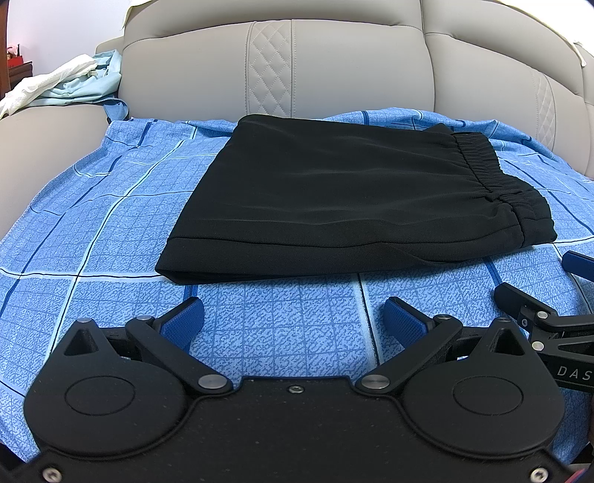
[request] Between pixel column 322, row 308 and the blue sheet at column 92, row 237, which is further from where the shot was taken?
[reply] The blue sheet at column 92, row 237 is the farther one.
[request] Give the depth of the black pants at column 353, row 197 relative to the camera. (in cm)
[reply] 20.4 cm from the camera.
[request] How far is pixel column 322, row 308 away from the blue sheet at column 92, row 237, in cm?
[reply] Best guess: 20.8 cm.
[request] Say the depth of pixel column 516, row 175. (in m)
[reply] The depth is 0.299 m.
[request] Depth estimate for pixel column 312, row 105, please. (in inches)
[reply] The depth is 18.2 in.
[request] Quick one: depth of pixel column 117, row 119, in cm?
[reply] It's 44.1 cm away.
